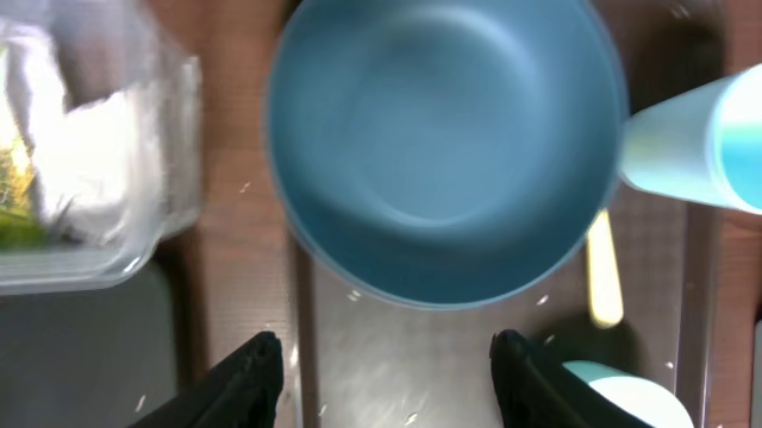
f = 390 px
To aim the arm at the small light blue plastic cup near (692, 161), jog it 0.162 m to the right and 0.009 m up.
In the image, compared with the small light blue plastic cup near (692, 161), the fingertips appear lower.
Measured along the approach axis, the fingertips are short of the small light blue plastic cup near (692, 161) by 0.121 m.
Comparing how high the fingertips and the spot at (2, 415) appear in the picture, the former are higher.
